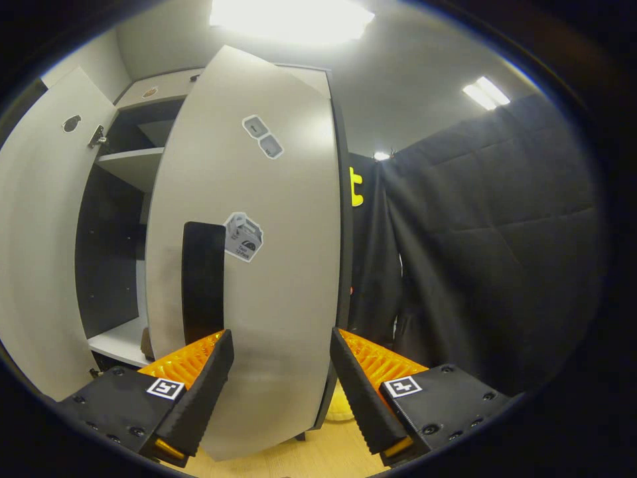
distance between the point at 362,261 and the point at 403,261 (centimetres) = 23
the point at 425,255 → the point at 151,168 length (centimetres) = 110
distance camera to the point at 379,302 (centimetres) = 108
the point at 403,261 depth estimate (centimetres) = 107
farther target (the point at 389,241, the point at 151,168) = point at 389,241
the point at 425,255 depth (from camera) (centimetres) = 94
